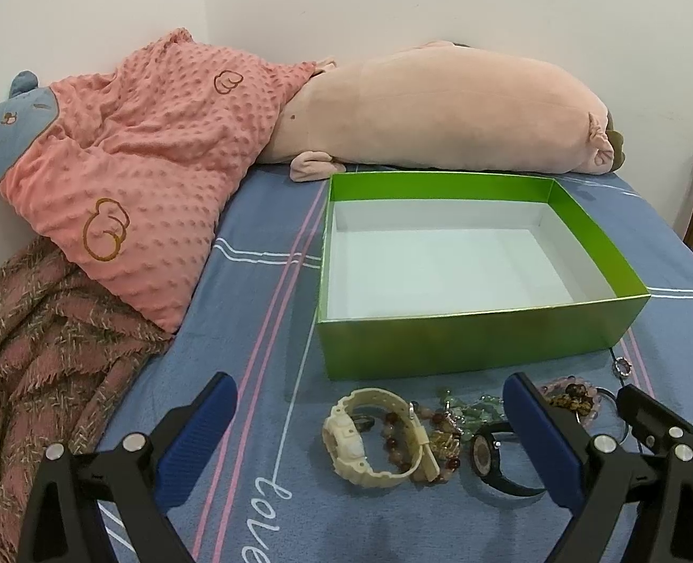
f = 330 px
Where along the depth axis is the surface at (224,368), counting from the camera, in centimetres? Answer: It's 25.3 cm away.
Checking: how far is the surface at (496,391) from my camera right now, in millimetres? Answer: Approximately 223 mm.
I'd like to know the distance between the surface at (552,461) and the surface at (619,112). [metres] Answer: Somewhere around 0.938 m.
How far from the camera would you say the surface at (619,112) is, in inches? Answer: It's about 21.1 in away.
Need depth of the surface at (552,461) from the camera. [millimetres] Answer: It's 65 mm away.
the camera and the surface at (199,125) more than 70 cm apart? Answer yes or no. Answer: no
